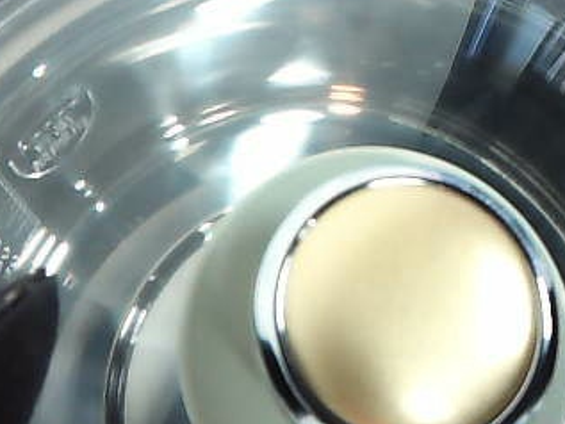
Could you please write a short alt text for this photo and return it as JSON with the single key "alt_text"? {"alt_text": "Close-up of a round, gold-coloured disc with a shiny silver rim, set against a glossy, reflective surface."}
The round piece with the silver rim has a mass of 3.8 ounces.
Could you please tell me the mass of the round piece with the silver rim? The round piece with the silver rim has a mass of 3.8 ounces.
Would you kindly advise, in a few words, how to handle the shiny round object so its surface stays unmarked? Grip gently by the rim.
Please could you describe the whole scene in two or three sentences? A round, smooth gold-coloured piece with a bright silver rim sits at the lower right, surrounded by a pale greenish-grey ring. Around it is a glossy, see-through or reflective surface with many bright highlights and curved edges. Dark shapes appear at the lower left and upper right.
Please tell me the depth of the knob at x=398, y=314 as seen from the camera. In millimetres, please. 126 millimeters.
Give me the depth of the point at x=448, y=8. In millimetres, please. 228 millimeters.
